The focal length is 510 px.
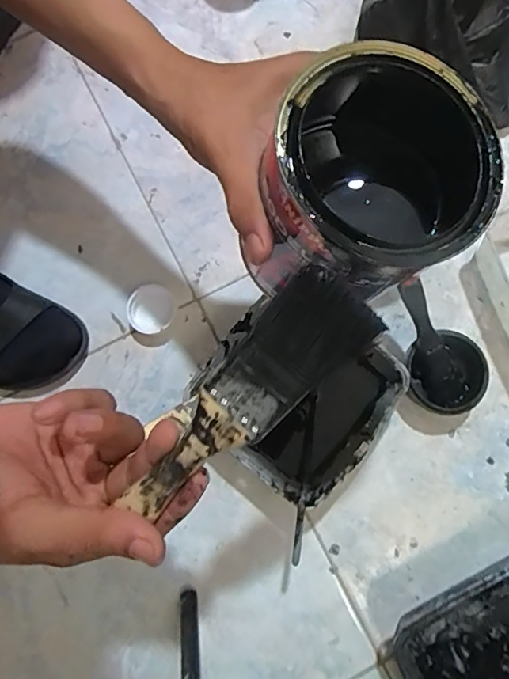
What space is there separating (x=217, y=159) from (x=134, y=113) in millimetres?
377

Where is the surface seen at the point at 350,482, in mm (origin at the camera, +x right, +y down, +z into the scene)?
(97, 142, 517)

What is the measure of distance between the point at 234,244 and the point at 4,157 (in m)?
0.281

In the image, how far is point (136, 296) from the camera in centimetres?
53.2

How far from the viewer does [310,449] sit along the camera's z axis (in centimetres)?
49.9

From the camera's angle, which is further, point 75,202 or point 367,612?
point 75,202

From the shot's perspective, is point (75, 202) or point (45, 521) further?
point (75, 202)

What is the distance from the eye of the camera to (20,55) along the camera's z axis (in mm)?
604

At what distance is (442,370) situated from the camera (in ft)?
1.613

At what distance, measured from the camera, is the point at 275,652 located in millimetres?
495

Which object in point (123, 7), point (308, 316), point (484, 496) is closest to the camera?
point (308, 316)

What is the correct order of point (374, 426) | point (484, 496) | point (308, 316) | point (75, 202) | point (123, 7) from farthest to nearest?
1. point (75, 202)
2. point (484, 496)
3. point (374, 426)
4. point (123, 7)
5. point (308, 316)

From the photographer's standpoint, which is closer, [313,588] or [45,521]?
[45,521]

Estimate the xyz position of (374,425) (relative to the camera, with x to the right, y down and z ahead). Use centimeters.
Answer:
(10.8, 7.7, 46.0)

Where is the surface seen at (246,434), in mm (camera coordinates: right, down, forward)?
(-3, 41, 227)

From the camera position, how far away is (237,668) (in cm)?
49.6

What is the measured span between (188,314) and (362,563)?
303mm

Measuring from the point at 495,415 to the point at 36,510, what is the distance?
1.447 feet

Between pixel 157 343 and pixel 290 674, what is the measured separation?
34.0 centimetres

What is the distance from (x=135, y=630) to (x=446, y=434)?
353 mm

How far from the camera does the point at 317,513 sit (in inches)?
20.14

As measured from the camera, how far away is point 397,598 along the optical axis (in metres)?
0.497

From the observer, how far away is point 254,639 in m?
0.496
